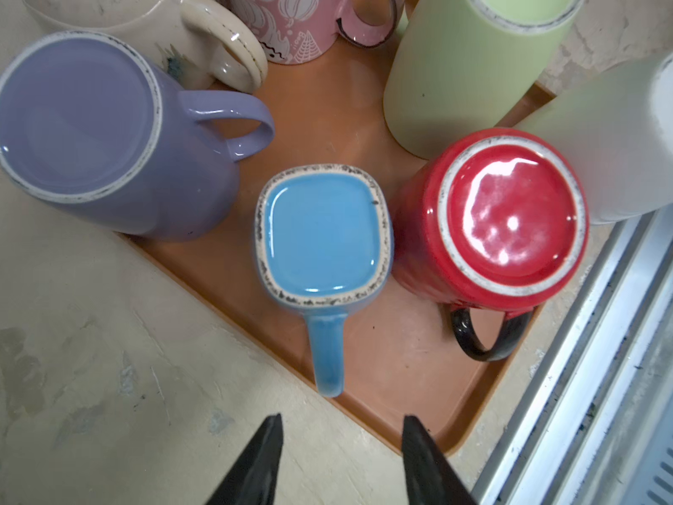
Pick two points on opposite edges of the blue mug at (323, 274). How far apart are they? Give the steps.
True size ≈ 9.9 cm
Endpoints: (323, 164), (323, 396)
Apparent size = 396 - 164 = 232 px
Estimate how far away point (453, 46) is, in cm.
13.5
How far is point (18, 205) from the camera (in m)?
0.203
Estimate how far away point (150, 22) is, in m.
0.147
